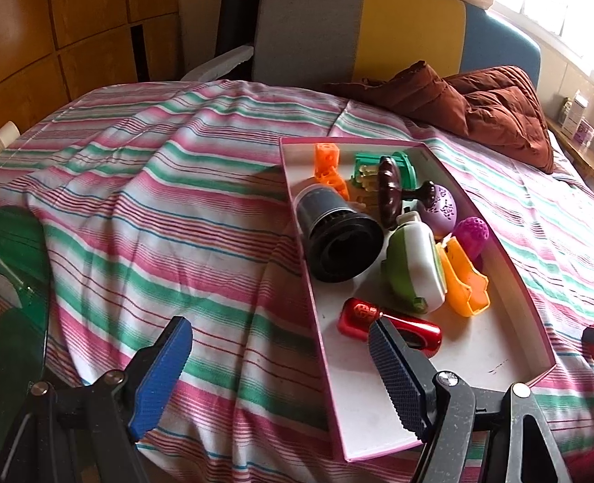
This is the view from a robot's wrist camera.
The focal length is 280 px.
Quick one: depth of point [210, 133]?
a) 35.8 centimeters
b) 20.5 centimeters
a)
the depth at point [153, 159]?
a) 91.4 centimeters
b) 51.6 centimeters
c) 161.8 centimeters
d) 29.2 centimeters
d)
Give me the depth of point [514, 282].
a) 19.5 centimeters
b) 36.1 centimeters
a)
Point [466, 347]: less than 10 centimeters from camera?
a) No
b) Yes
a)
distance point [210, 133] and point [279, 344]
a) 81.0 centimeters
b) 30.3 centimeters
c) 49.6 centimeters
b)
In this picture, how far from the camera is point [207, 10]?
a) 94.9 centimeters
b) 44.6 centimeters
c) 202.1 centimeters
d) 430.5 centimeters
a)
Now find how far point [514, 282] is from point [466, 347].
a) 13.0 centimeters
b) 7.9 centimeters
b)
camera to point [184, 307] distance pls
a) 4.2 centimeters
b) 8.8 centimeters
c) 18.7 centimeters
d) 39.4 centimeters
c)
